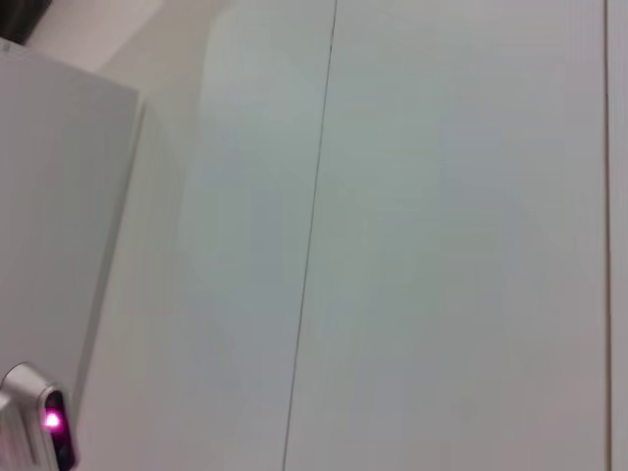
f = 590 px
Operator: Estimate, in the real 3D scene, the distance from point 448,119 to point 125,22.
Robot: 145.7cm
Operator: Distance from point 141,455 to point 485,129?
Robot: 79.2cm
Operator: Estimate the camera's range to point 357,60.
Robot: 78.7cm
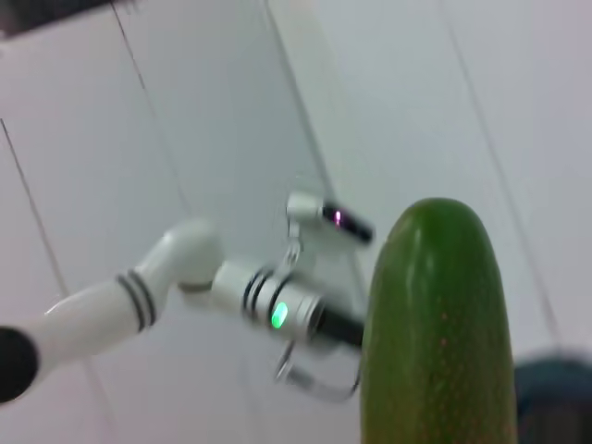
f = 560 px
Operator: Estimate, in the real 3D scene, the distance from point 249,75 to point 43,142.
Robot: 57.3cm
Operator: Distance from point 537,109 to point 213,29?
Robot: 109.9cm
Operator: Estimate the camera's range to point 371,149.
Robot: 112.9cm
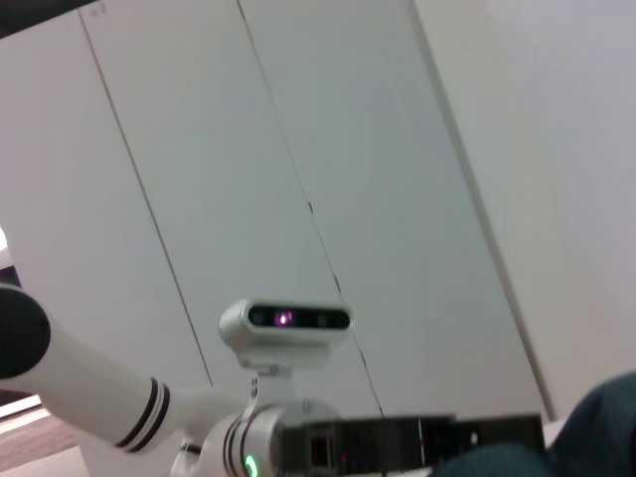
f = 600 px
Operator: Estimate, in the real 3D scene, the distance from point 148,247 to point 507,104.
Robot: 93.8cm
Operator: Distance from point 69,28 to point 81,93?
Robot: 15.8cm
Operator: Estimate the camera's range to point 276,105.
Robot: 148.7cm
